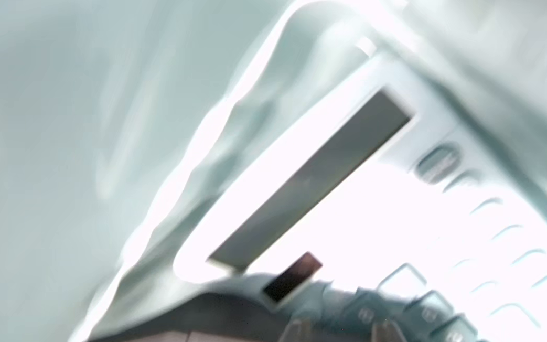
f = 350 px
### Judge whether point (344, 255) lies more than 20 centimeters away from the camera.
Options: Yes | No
No

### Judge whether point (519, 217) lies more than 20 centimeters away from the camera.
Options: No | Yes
No

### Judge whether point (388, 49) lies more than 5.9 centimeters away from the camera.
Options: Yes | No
Yes

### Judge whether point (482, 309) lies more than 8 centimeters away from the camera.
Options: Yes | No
Yes

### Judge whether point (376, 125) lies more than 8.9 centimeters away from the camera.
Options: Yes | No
Yes

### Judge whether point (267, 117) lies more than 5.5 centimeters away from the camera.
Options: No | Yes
Yes

